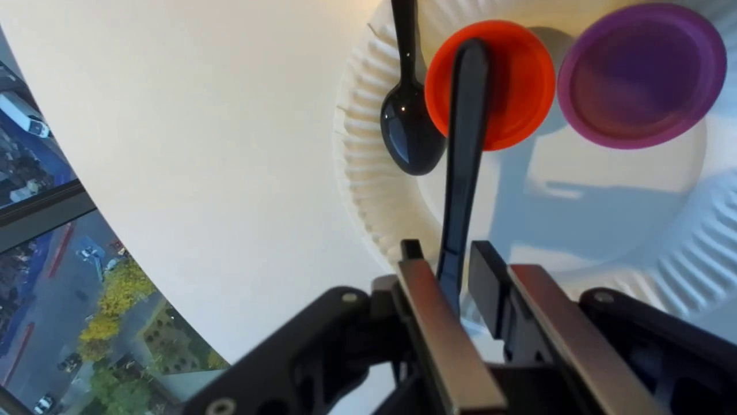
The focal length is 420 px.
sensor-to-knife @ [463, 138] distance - 16.2 centimetres.
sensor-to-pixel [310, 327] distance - 10.1 centimetres.
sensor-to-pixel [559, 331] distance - 9.3 centimetres.
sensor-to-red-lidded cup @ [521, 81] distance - 16.3 centimetres.
